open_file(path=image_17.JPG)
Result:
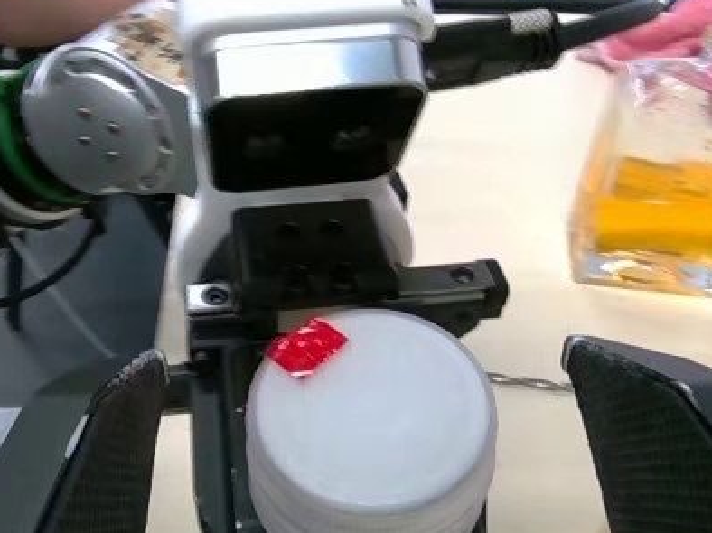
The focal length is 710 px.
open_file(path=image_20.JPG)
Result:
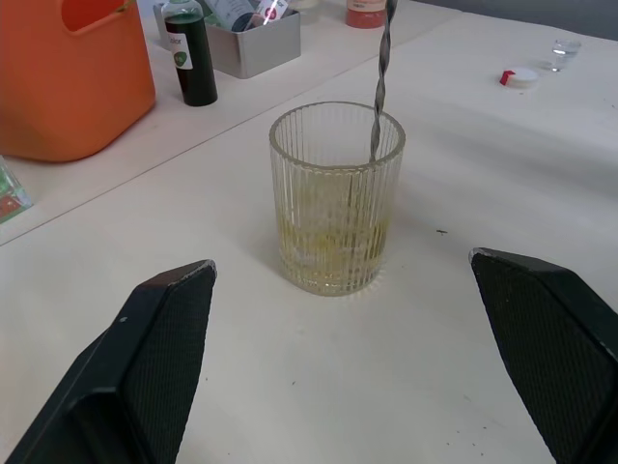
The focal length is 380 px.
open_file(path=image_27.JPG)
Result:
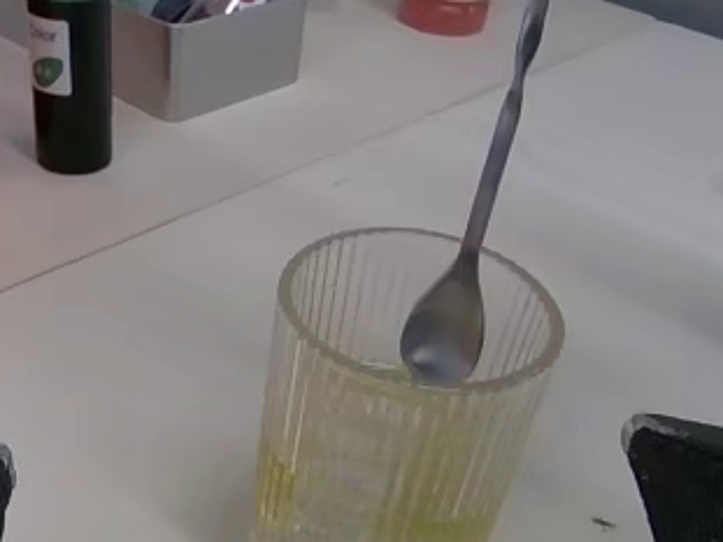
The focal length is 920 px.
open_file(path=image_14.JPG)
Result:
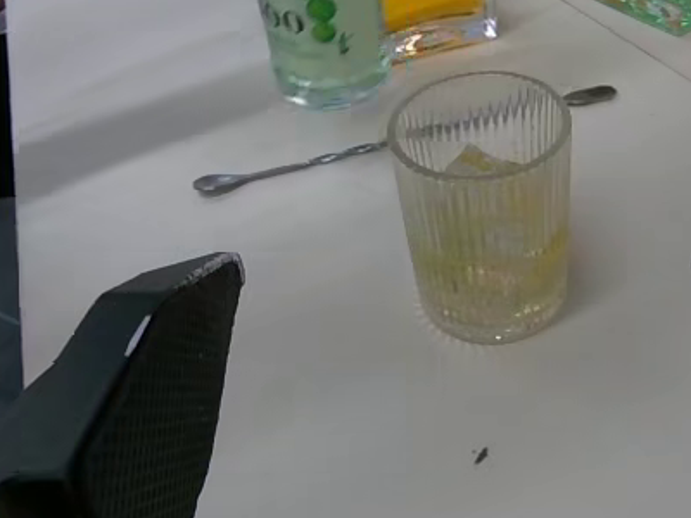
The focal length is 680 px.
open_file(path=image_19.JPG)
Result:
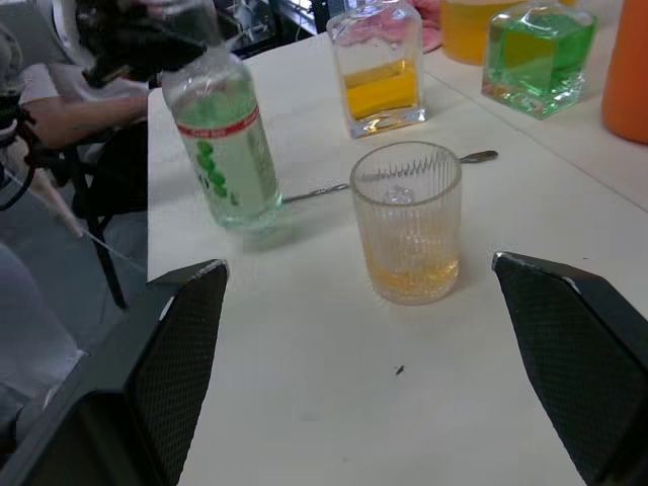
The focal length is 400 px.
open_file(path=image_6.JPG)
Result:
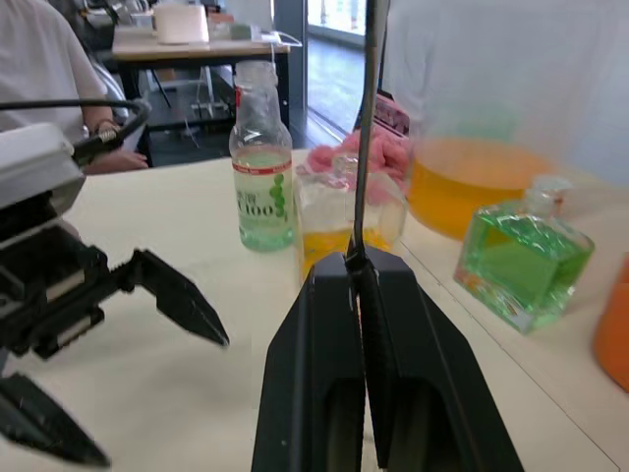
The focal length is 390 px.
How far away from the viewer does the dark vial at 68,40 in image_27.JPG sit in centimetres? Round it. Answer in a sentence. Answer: The distance from the camera to the dark vial at 68,40 in image_27.JPG is 40 centimeters.
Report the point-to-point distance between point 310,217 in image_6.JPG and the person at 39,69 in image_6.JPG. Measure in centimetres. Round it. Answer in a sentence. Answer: Between point 310,217 in image_6.JPG and the person at 39,69 in image_6.JPG, the distance is 92 centimeters.
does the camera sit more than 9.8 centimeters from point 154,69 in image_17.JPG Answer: Yes
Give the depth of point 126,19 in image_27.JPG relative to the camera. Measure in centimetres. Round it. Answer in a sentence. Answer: Point 126,19 in image_27.JPG lies at roughly 49 centimeters from the camera.
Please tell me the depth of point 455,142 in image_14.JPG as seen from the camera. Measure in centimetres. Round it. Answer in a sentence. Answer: The distance between the lens and point 455,142 in image_14.JPG is 28 centimeters.
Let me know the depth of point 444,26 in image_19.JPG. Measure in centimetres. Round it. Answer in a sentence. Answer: In camera coordinates, point 444,26 in image_19.JPG has a depth of 53 centimeters.
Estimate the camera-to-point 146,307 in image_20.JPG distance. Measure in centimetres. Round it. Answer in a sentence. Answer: From the lens, point 146,307 in image_20.JPG is about 7 centimeters away.
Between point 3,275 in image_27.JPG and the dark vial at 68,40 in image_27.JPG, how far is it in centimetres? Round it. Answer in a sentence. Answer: The real-world distance between the dark vial at 68,40 in image_27.JPG and point 3,275 in image_27.JPG is approximately 11 centimeters.
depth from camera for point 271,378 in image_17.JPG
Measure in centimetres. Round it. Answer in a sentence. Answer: The camera is separated from point 271,378 in image_17.JPG by 10 centimeters.
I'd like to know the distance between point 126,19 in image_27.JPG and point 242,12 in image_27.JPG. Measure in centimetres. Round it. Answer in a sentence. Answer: A string stretched from point 126,19 in image_27.JPG to point 242,12 in image_27.JPG would measure 6 centimeters.
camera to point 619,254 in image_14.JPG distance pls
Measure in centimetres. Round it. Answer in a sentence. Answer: In camera coordinates, point 619,254 in image_14.JPG has a depth of 31 centimeters.
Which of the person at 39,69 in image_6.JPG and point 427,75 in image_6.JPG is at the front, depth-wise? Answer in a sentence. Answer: Out of the person at 39,69 in image_6.JPG and point 427,75 in image_6.JPG, closest to the camera is point 427,75 in image_6.JPG.
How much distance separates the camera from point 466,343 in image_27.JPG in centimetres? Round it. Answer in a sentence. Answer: In camera coordinates, point 466,343 in image_27.JPG has a depth of 24 centimeters.
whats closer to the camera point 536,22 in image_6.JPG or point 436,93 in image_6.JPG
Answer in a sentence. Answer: Comparing point 536,22 in image_6.JPG and point 436,93 in image_6.JPG, the smaller distance from the camera belongs to point 536,22 in image_6.JPG.
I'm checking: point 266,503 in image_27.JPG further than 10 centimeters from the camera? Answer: Yes
